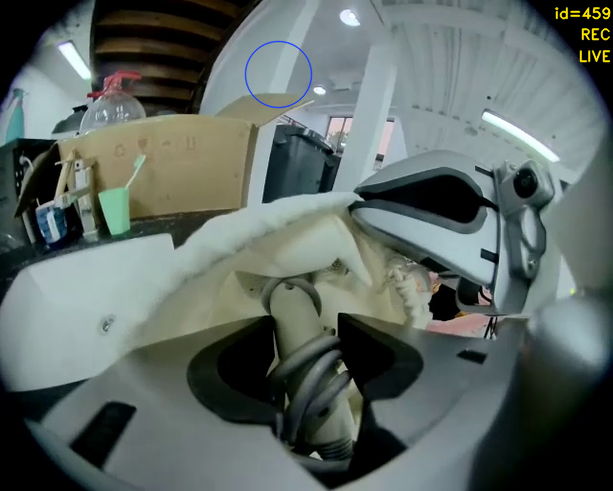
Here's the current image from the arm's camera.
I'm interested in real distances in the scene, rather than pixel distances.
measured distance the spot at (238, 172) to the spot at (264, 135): 35.9 cm
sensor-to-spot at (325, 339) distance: 7.7 cm
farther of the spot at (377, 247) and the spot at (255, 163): The spot at (255, 163)
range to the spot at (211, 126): 26.7 cm
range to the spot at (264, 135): 59.9 cm
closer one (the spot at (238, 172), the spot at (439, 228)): The spot at (439, 228)
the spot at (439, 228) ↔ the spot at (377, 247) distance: 4.3 cm
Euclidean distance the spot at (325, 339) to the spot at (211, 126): 47.6 cm
